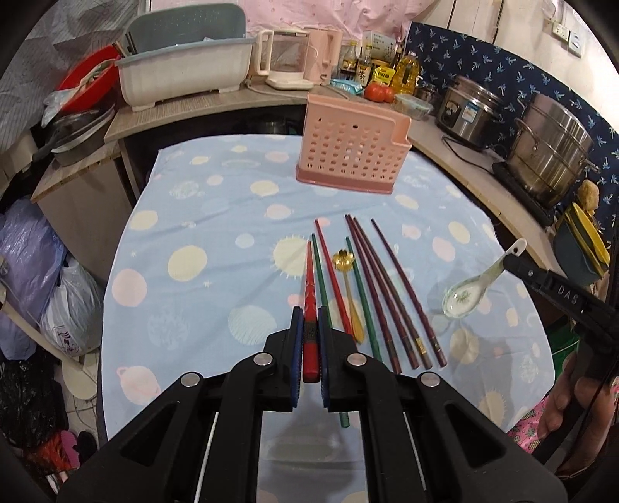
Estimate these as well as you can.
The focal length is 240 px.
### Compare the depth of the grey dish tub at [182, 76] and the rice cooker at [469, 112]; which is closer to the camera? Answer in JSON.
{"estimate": "grey dish tub"}

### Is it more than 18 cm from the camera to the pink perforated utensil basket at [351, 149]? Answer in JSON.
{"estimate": true}

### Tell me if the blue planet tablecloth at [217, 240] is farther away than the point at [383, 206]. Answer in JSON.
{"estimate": false}

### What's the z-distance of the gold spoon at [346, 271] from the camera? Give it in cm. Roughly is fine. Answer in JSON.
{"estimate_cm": 30}

